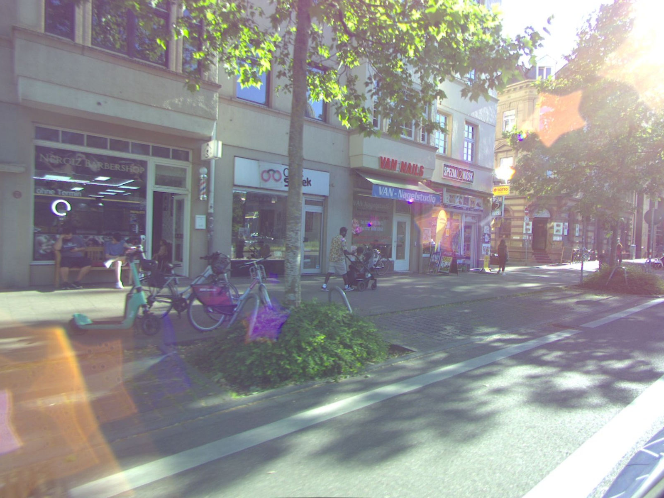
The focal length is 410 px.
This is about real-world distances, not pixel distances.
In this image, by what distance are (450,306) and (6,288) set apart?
943 cm

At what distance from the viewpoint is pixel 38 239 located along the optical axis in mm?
8803

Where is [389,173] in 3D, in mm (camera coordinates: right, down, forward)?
(2171, -2773, 15648)

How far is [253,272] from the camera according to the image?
6.72 metres

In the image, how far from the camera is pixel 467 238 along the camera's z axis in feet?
68.4

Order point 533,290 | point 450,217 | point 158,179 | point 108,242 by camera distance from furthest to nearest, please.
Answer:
point 450,217 > point 533,290 > point 158,179 > point 108,242

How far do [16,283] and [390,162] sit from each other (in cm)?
1127

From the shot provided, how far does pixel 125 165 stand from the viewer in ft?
32.3

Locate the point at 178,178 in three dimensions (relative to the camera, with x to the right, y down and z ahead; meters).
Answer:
(-4.37, -1.95, 11.61)

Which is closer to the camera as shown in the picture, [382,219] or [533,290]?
[533,290]

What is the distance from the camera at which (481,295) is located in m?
11.4

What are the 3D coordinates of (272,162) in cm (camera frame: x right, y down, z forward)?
(-179, -247, 1222)

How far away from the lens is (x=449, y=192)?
1825 centimetres

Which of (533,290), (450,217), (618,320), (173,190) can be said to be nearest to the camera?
(618,320)

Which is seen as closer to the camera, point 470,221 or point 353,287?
point 353,287

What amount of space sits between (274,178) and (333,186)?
240 centimetres

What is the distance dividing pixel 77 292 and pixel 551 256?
1248 inches

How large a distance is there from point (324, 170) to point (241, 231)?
3339mm

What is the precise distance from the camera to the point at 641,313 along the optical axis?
32.3 feet

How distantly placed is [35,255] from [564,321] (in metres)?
11.3

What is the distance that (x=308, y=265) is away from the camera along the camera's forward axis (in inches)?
602

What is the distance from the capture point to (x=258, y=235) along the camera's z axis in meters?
17.3

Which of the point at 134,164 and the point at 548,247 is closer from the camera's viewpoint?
the point at 134,164
